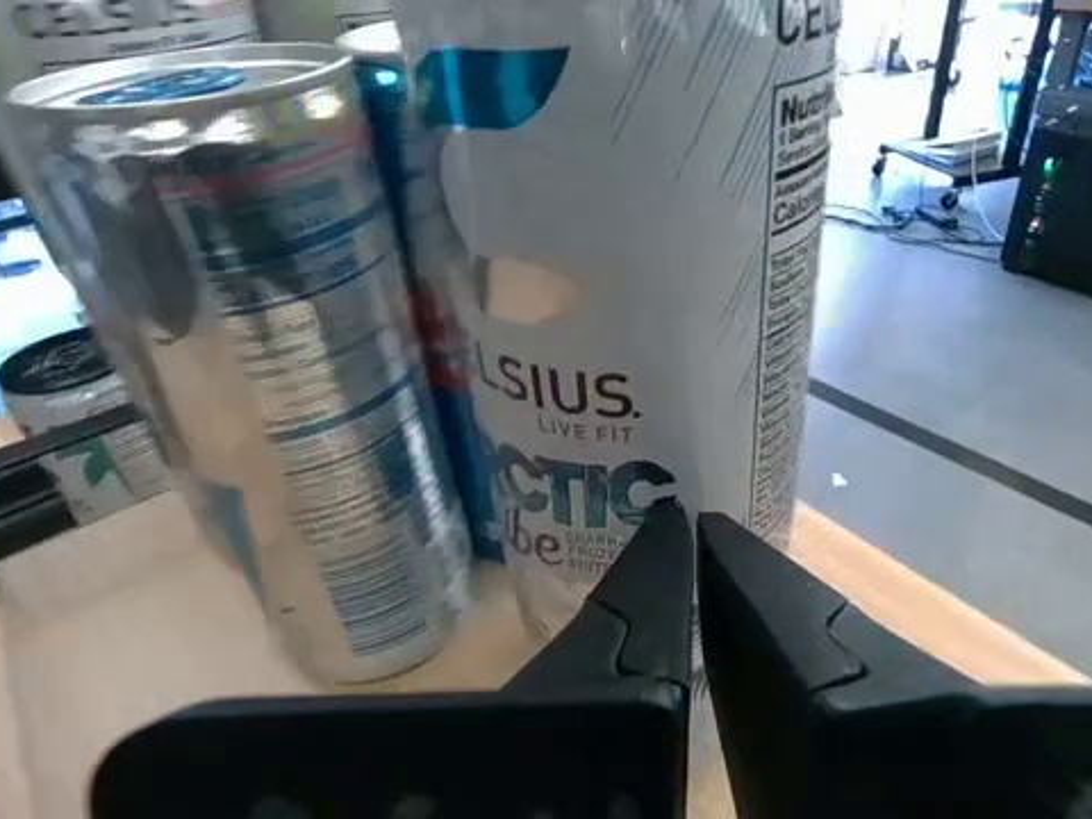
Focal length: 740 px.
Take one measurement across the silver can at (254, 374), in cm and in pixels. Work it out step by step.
Real span ≈ 13.3 cm
Opposite edges: (173, 55), (333, 681)
Span in the image = √((333 − 173)² + (681 − 55)²) = 646 px
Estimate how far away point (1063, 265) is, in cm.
245.2
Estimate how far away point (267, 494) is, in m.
0.141
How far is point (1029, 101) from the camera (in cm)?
288.6
